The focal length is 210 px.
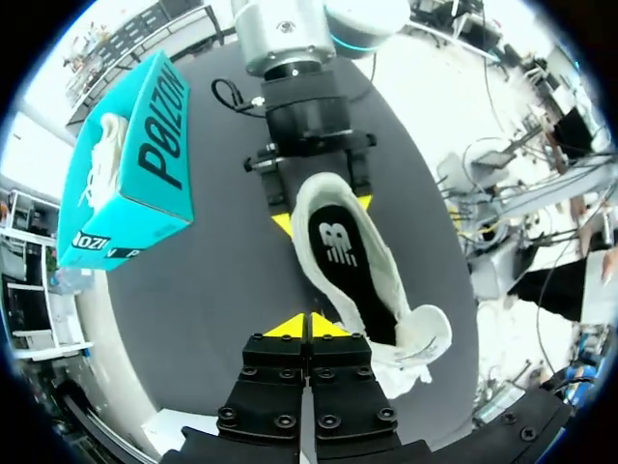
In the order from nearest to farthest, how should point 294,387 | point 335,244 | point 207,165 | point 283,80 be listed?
1. point 294,387
2. point 283,80
3. point 335,244
4. point 207,165

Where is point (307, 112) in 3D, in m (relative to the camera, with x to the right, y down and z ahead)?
(-0.001, -0.083, 0.118)

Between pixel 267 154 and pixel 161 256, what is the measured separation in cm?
25.7

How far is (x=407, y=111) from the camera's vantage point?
1132 mm

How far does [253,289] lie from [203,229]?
0.123 meters

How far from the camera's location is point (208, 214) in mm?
292

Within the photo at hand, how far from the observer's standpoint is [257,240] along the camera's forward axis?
0.281 m

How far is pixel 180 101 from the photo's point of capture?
29.8 centimetres

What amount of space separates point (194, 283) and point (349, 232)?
241 mm

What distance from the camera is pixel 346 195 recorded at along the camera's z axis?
0.660 ft

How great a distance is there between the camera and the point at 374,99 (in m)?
0.315

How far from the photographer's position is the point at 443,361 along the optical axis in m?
0.234

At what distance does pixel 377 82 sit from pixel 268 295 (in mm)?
1686

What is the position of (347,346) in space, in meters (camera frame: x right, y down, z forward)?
(0.017, 0.048, 0.079)

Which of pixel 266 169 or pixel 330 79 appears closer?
pixel 330 79

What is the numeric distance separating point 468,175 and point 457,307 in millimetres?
788

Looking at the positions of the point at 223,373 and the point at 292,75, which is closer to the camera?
the point at 292,75

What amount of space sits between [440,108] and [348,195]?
169.5 centimetres

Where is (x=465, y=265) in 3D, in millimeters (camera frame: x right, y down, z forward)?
(254, 46, 257)

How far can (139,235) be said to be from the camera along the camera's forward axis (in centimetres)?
23.1

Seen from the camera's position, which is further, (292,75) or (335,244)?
(335,244)

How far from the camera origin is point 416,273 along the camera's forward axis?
26.1 cm

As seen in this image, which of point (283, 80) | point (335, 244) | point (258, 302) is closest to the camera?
point (283, 80)
